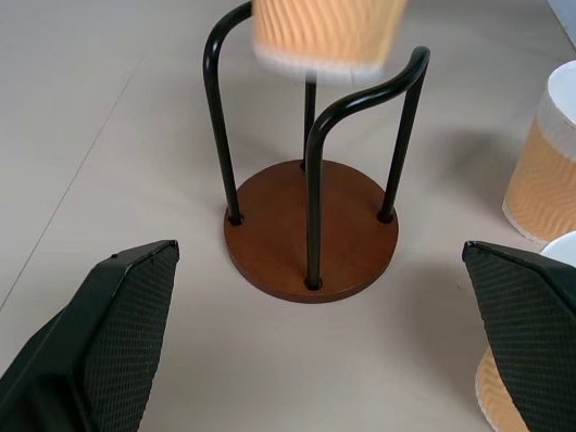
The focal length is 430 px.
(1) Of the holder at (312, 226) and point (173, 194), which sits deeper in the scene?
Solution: Point (173, 194)
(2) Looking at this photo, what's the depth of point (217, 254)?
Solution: 253mm
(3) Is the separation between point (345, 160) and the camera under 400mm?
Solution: Yes
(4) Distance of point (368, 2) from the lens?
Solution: 146mm
